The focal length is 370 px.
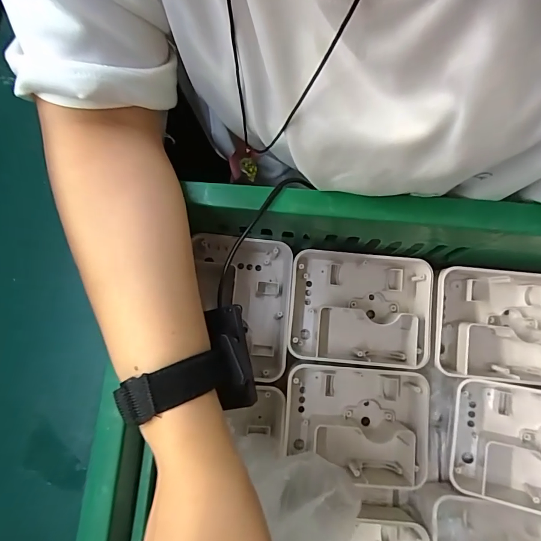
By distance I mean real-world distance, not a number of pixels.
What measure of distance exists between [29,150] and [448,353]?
49.4 centimetres

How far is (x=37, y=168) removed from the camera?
1.391 feet

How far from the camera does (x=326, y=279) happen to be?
0.37 meters

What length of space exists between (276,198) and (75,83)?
5.57 inches

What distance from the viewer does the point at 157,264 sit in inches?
8.42

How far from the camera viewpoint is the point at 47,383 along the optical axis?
42.4 cm

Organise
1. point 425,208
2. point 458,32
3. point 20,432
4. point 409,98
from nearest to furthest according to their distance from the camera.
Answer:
point 458,32
point 409,98
point 425,208
point 20,432

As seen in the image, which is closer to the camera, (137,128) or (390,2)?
(390,2)

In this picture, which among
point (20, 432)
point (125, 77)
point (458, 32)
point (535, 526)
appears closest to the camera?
point (458, 32)

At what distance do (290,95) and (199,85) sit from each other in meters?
0.07

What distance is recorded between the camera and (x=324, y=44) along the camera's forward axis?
0.611 feet

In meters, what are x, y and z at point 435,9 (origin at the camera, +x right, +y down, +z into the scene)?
(0.064, -0.102, 0.143)

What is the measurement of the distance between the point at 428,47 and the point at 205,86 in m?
0.14

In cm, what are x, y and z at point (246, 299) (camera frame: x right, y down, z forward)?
(-2.4, 2.8, 36.5)

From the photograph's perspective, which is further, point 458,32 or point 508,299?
point 508,299

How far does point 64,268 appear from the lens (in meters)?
0.48

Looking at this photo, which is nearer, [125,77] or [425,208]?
[125,77]

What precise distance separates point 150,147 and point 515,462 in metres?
0.41

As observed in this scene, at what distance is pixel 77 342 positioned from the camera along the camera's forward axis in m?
0.47

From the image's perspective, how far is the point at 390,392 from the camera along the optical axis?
1.165 feet

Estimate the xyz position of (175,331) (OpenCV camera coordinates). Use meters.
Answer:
(-0.054, 0.035, 0.209)

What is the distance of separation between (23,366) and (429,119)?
0.45 meters

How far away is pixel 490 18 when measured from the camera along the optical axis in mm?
134
